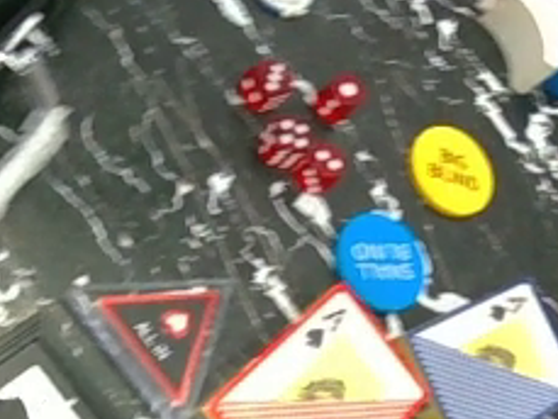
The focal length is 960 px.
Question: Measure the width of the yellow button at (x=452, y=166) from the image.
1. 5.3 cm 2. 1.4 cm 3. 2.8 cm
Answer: 1

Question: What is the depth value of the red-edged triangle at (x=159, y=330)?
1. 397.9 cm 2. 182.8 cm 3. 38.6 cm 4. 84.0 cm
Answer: 3

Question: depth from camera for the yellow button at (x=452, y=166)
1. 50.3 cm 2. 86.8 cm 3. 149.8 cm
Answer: 1

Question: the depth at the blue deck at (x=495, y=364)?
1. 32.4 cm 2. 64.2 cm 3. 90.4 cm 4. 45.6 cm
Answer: 4

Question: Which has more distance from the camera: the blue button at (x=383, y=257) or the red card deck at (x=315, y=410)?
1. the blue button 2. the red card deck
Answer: 1

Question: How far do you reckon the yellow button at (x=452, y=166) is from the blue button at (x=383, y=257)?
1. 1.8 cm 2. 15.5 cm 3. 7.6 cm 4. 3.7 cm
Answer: 3

